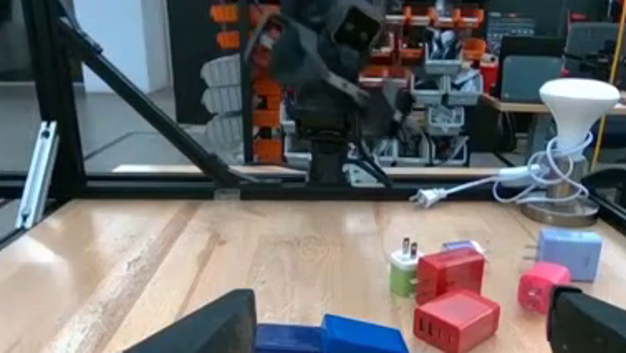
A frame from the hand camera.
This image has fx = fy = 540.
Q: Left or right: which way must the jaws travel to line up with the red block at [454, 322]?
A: Right
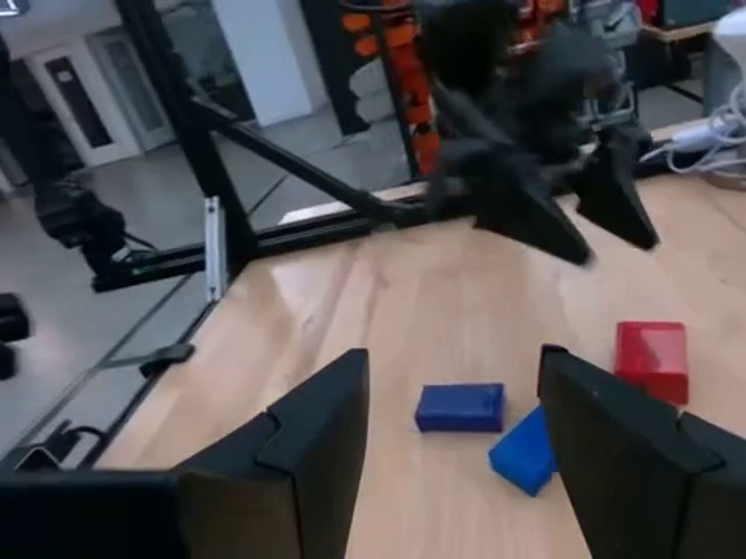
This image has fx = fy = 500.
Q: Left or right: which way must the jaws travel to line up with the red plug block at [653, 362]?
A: Right
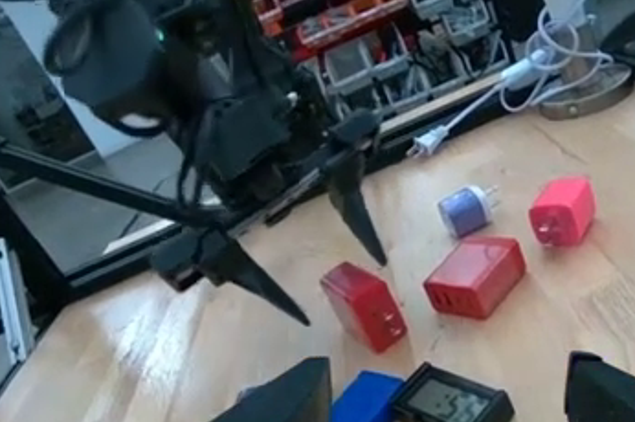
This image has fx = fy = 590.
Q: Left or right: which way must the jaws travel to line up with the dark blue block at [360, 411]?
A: Left
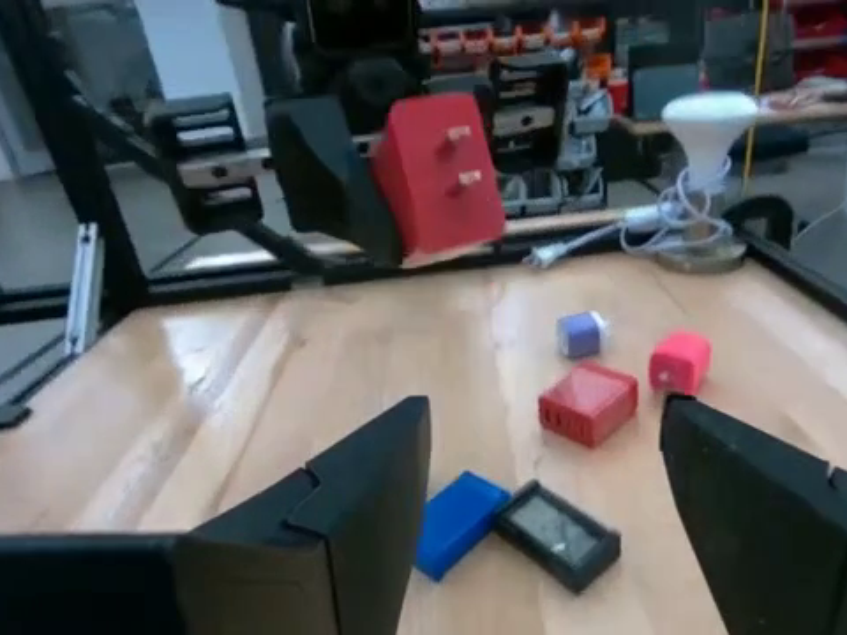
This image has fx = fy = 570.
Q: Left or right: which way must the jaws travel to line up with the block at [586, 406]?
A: Right
